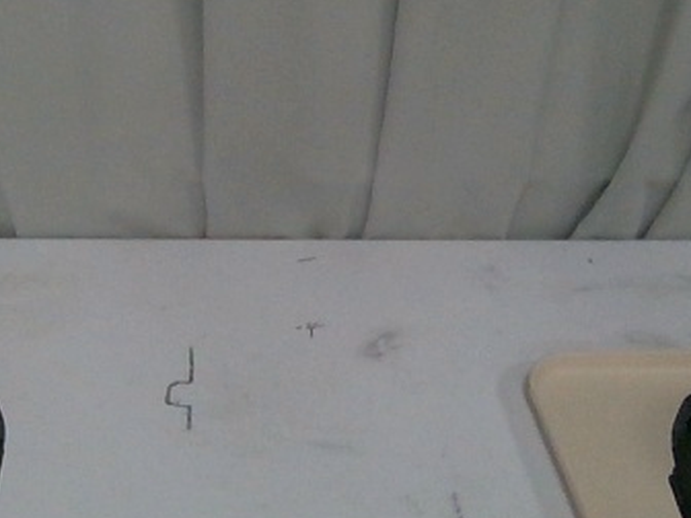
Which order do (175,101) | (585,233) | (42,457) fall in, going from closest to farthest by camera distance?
1. (42,457)
2. (175,101)
3. (585,233)

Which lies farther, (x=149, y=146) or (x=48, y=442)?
(x=149, y=146)

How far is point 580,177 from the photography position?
61.7cm

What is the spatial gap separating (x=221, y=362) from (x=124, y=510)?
121 mm

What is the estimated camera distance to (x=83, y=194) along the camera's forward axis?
0.56 meters

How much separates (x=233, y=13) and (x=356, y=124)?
0.375 feet

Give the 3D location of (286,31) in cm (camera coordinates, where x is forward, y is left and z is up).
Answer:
(50.0, 3.7, 14.0)

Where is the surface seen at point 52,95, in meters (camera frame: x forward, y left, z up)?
(0.512, 0.190, 0.106)

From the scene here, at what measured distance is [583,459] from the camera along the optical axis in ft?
1.52

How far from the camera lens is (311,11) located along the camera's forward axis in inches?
19.44

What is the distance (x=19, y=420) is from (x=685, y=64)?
0.47 m

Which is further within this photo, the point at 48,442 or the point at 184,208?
the point at 184,208

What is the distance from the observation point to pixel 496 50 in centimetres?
52.7

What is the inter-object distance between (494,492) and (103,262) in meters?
0.31

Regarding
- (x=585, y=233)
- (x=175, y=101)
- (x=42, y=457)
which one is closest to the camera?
(x=42, y=457)

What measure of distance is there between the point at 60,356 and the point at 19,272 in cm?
10.0

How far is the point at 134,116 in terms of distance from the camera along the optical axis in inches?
20.89

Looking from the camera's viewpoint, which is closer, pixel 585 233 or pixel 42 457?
pixel 42 457

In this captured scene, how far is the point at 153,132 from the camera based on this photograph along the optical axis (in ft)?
1.77

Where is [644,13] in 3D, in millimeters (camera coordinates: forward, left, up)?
(542, -189, 157)

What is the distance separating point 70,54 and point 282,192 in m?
0.17

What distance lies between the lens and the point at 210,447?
1.458ft

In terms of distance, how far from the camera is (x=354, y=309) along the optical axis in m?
0.56
